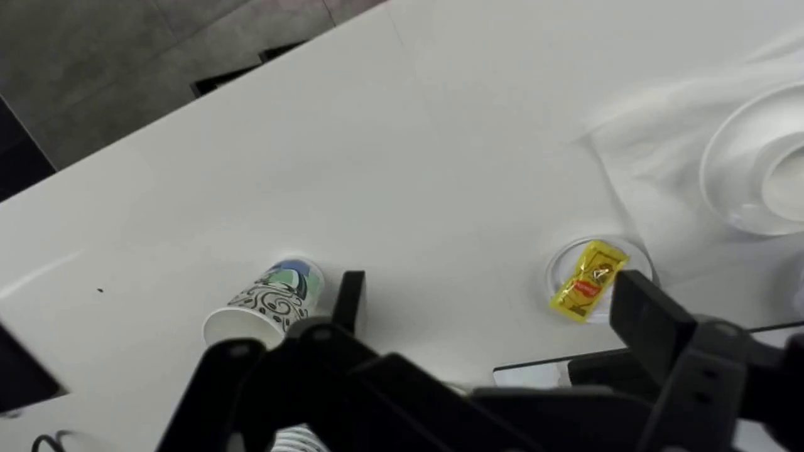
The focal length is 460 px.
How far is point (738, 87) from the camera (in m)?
0.33
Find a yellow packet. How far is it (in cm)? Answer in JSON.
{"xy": [601, 261], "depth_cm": 41.8}
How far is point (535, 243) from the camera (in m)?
0.43
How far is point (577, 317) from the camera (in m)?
0.43
